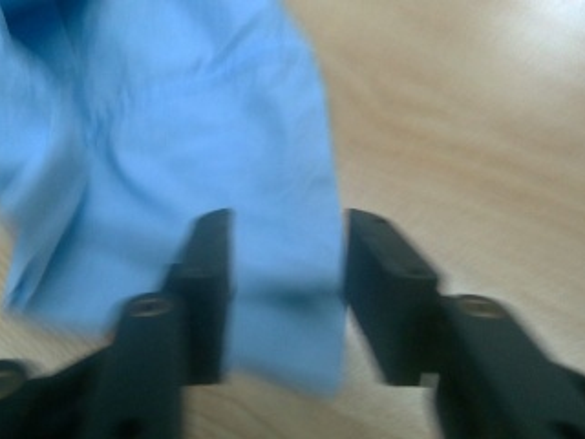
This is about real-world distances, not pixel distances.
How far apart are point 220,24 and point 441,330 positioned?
0.520ft

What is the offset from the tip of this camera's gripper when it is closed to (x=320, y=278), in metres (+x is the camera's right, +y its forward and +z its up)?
(0.011, 0.008, -0.011)

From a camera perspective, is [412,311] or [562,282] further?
[562,282]

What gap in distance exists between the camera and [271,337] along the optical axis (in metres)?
0.112

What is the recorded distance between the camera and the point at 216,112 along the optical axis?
0.528 ft

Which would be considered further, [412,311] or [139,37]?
[139,37]

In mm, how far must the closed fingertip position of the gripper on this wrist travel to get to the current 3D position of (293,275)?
13

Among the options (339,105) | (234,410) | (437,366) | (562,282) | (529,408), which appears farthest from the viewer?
(339,105)

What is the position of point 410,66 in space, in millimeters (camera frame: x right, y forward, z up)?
(50, 174, 65)

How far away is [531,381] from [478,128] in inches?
5.14

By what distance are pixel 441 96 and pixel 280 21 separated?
0.077 m

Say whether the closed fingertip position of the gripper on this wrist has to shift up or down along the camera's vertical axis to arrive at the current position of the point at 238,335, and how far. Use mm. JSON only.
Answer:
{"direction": "down", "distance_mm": 26}

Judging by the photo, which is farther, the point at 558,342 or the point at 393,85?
the point at 393,85

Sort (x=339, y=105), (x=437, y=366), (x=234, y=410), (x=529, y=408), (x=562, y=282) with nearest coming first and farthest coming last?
(x=529, y=408) < (x=437, y=366) < (x=234, y=410) < (x=562, y=282) < (x=339, y=105)

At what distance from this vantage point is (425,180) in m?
0.154

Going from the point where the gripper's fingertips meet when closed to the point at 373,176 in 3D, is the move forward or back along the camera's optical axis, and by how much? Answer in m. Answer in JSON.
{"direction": "forward", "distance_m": 0.041}

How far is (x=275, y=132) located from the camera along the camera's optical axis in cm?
15.4

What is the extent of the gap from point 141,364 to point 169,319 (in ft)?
0.035

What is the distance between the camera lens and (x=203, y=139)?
0.156 meters

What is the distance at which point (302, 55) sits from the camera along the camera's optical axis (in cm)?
17.3

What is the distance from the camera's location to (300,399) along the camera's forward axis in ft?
0.405

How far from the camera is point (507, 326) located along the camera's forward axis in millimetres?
66

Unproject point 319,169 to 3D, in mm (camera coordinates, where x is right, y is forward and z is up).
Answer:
(9, 147, 18)

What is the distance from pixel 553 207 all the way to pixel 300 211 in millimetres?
93

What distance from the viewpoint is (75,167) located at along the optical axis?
138 millimetres

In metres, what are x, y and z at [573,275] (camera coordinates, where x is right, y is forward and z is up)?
(0.094, 0.143, -0.019)

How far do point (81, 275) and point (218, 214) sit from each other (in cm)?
6.0
